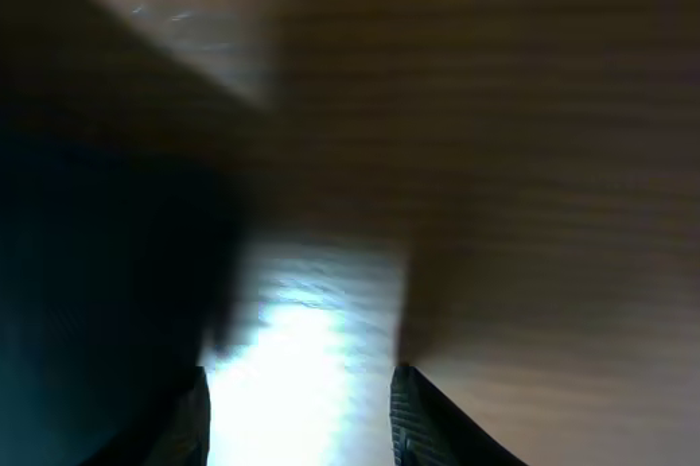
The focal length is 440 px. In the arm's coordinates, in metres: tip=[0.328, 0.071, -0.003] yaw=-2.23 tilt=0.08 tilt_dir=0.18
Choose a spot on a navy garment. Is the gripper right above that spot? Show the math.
Navy garment: at (54, 248)
Spot straight below the gripper: (298, 379)
Error right in the picture: about -0.051 m
Error up in the picture: about 0.033 m
Picture right, in the arm's axes = (cos(yaw), sin(yaw)) = (cos(-2.23), sin(-2.23)) = (-0.612, -0.790)
Picture up, in the arm's axes = (-sin(yaw), cos(yaw)) = (0.790, -0.612)
Move = error right * picture right + error up * picture up = -0.051 * (-0.612, -0.790) + 0.033 * (0.790, -0.612) = (0.057, 0.020) m
Target = tip + move = (0.328, 0.071) + (0.057, 0.020) = (0.385, 0.091) m
Length of the move = sqrt(0.057^2 + 0.020^2) = 0.060 m
Lined up (within 0.02 m)? 0.060 >= 0.02, so no
